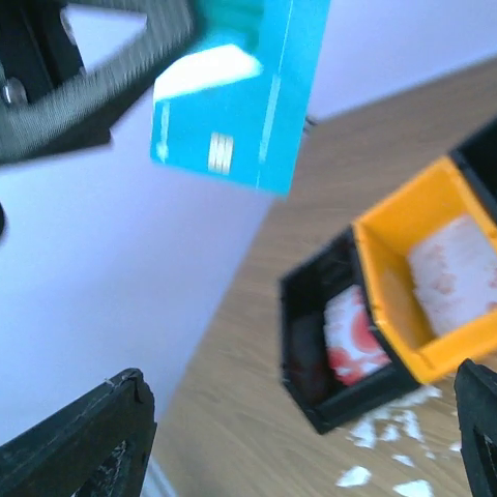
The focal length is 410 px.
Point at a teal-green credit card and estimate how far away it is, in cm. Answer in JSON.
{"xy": [231, 103], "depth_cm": 13.7}
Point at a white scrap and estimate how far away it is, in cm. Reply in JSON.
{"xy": [355, 476], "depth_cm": 37.6}
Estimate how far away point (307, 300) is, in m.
0.500
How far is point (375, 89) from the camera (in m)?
0.737
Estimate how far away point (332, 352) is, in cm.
45.7
